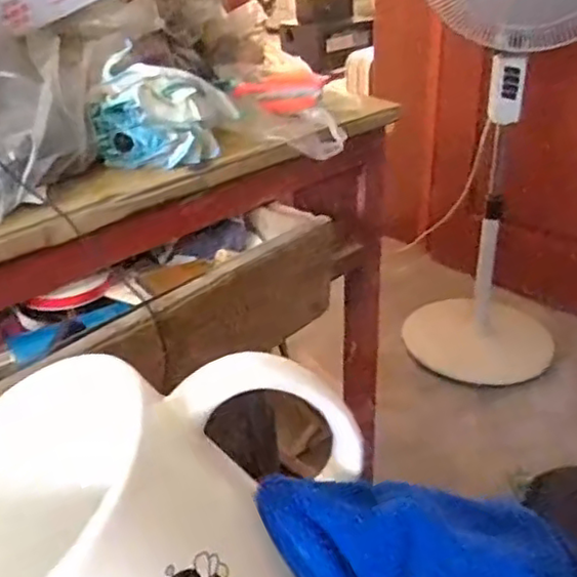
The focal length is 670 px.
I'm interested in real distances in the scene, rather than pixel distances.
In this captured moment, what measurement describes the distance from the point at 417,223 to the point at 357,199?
1.394m

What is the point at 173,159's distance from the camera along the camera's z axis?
640 mm

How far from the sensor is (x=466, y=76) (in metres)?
1.781

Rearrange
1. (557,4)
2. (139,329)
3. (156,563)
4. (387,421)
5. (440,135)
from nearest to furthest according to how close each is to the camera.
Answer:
(156,563)
(139,329)
(557,4)
(387,421)
(440,135)

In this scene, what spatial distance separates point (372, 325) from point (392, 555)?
0.794 meters

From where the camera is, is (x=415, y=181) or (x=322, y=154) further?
(x=415, y=181)

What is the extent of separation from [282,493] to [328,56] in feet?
8.506

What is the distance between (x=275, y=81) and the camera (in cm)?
81.1

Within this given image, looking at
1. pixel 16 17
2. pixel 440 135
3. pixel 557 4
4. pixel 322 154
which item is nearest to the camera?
pixel 16 17

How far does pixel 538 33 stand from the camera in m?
1.274

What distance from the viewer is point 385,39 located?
80.19 inches

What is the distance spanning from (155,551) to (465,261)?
6.057ft

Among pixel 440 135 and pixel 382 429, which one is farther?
pixel 440 135

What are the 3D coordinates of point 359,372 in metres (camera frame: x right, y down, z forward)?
(0.107, 0.127, 1.007)

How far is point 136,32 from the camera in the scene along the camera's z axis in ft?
2.351

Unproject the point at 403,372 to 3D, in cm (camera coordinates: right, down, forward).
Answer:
(29.6, 21.7, 172.1)

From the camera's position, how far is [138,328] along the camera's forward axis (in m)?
0.553

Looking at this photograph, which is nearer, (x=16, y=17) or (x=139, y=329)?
(x=139, y=329)

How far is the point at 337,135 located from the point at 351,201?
0.518ft

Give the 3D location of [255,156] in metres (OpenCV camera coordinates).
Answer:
(-0.034, -0.140, 0.706)

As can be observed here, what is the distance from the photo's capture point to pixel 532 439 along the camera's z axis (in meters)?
1.589

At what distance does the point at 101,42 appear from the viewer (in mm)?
673

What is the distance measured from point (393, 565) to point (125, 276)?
1.677 feet
